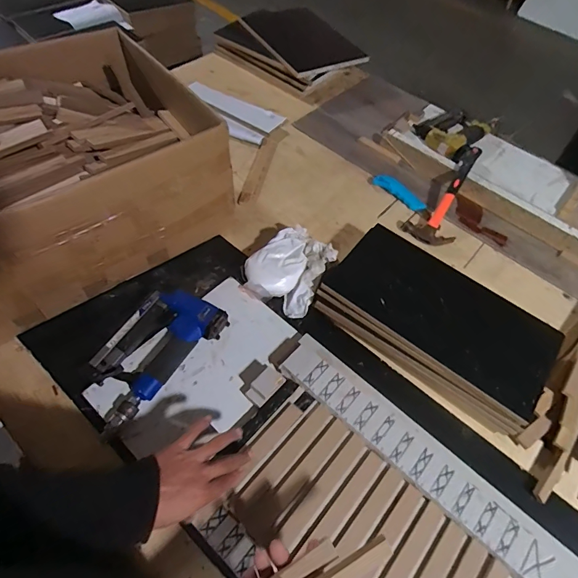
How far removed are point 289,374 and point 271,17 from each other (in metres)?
1.175

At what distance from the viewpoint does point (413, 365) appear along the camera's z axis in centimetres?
61.7

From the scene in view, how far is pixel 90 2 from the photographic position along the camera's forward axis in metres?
1.527

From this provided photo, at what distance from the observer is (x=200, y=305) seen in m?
0.615

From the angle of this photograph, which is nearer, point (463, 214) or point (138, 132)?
point (138, 132)

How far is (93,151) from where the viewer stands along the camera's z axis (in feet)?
2.027

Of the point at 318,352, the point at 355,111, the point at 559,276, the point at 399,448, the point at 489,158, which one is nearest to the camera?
the point at 399,448

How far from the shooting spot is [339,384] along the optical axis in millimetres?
563

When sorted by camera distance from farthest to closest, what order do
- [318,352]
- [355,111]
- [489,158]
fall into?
[355,111]
[489,158]
[318,352]

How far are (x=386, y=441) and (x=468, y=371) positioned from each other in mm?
177

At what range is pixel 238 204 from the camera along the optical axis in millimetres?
805

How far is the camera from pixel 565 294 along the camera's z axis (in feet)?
2.488

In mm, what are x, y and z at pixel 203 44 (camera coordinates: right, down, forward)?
(-459, -1302, 2068)

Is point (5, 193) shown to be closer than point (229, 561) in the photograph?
No

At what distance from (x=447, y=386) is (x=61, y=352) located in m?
0.601

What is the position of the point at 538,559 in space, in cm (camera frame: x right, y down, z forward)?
(30.1, 32.7, 46.1)

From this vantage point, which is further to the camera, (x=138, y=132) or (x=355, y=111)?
(x=355, y=111)

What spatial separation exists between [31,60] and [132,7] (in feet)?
5.226

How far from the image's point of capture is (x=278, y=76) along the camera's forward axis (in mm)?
1073

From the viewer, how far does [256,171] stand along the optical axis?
88.3 centimetres

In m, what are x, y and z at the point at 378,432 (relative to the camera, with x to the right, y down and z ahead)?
(0.123, 0.199, 0.530)

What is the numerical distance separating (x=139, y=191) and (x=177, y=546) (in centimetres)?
48.1

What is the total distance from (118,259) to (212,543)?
42.8 cm
